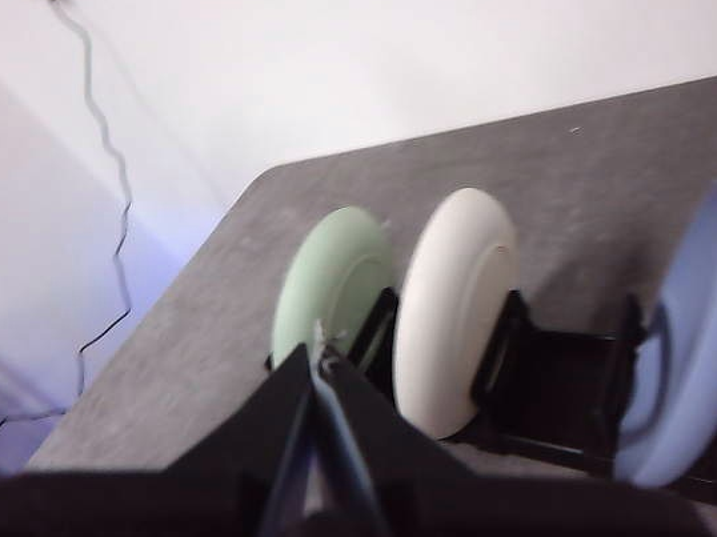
How much approach distance remains between the fingertips and the plate at column 340, row 271 (centimeters)? Reply in plain English.
The plate at column 340, row 271: 35.7 cm.
Relative to my fingertips, how far to the side is the plate at column 340, row 271 (centimeters)? Reply in plain English.
Around 2.1 cm right.
